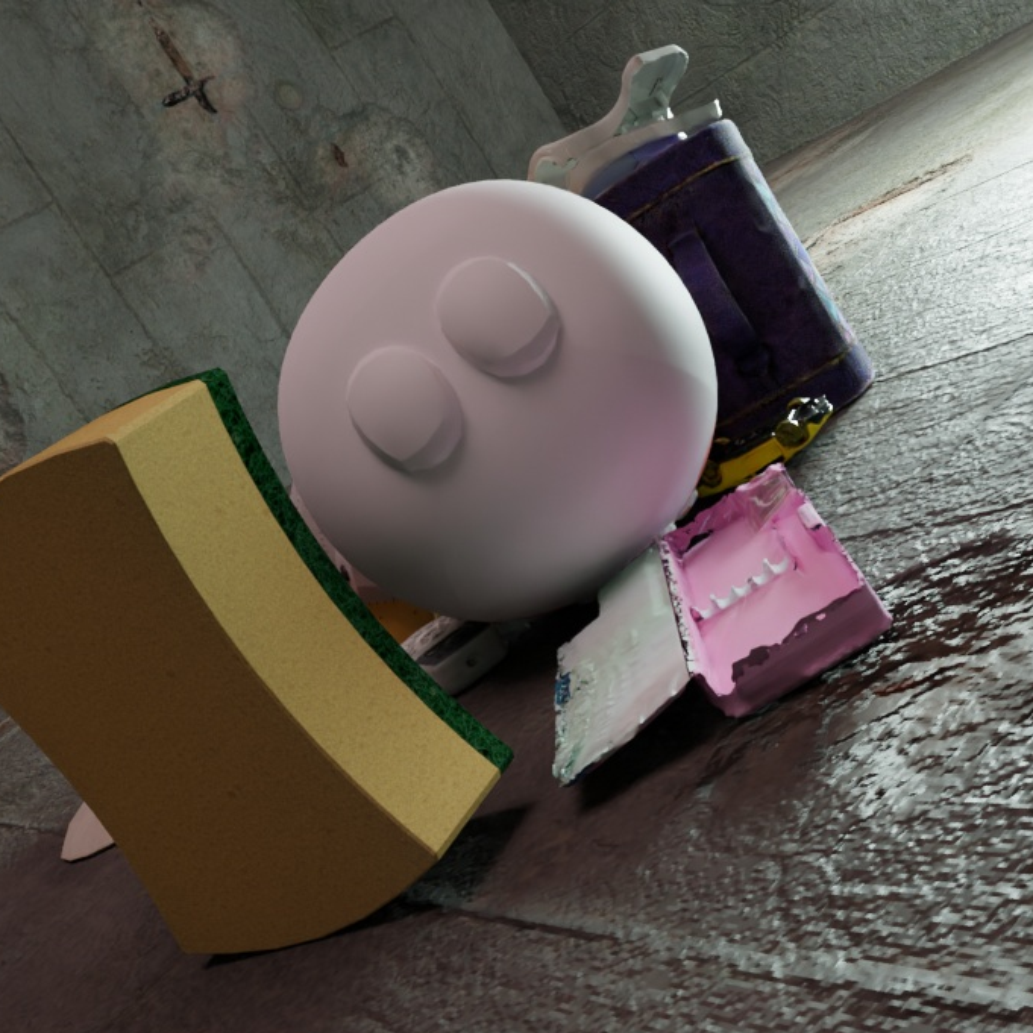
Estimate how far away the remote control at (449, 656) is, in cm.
90.7
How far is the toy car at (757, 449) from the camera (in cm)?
89.7
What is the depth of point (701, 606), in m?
0.665
